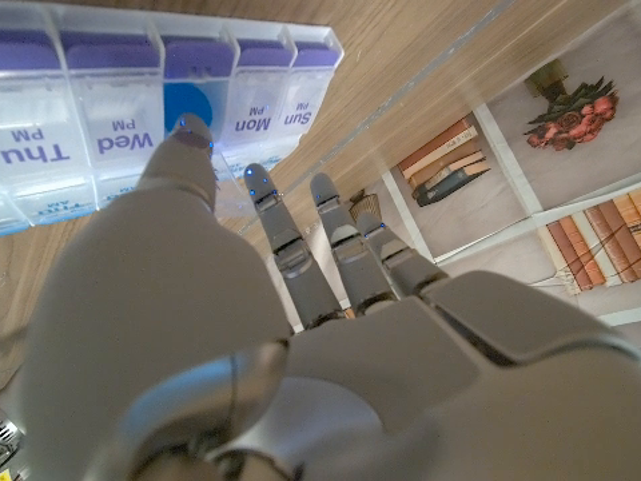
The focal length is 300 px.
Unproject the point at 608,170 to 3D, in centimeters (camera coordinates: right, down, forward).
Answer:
(37.0, -8.3, 42.5)

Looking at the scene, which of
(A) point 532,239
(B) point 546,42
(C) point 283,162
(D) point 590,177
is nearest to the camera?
(C) point 283,162

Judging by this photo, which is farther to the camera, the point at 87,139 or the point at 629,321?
the point at 629,321

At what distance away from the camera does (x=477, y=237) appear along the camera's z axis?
0.519 meters

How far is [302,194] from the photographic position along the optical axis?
0.421 meters

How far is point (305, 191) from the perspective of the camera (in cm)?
41.8

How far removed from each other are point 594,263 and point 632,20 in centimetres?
27.4

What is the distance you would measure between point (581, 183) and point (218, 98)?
0.502 m

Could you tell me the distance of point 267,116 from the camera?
162 millimetres

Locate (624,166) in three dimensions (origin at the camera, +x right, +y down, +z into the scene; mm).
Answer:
(381, -85, 417)

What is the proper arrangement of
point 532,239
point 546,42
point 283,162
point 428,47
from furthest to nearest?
1. point 532,239
2. point 546,42
3. point 283,162
4. point 428,47

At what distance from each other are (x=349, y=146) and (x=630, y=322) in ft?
1.454

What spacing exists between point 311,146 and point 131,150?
0.189m

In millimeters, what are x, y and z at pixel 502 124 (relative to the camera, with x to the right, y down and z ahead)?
(268, -158, 475)

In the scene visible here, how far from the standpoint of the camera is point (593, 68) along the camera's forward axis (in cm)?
41.7

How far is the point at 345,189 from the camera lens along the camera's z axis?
521mm

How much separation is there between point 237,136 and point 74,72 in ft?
0.252

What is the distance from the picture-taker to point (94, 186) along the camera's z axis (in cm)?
13.4

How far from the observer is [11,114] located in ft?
0.292

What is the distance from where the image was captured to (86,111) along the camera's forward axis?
4.06 inches

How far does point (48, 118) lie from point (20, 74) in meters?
0.015

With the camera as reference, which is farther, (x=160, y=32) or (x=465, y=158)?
(x=465, y=158)

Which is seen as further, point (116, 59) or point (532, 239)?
point (532, 239)
